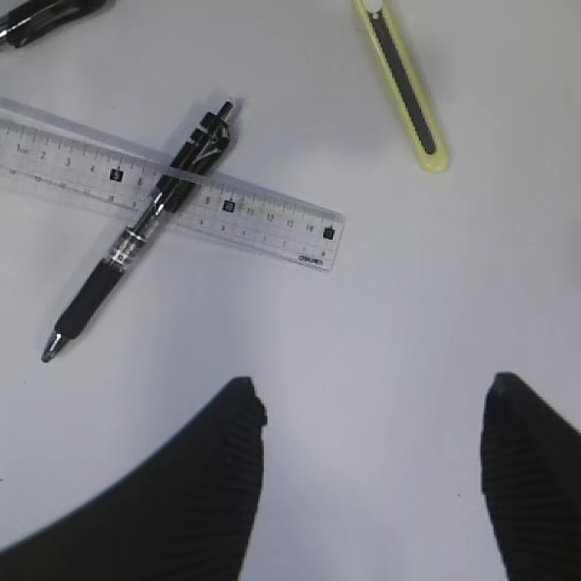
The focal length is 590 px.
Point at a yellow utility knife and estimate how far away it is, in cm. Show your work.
Position in the image: (381, 29)
Edges: (390, 89), (419, 77)
Size in the image = sqrt((419 - 390)^2 + (89 - 77)^2) = 31 px
Actual size ≈ 1.6 cm
Depth = focal length * actual size / size in the image = 590 * 1.6 / 31 = 30.5 cm
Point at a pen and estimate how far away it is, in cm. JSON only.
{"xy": [201, 151], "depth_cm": 27.7}
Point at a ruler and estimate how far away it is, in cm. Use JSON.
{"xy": [46, 162], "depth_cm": 26.0}
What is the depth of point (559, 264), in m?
0.32
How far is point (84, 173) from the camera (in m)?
0.27
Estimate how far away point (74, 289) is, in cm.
28.2
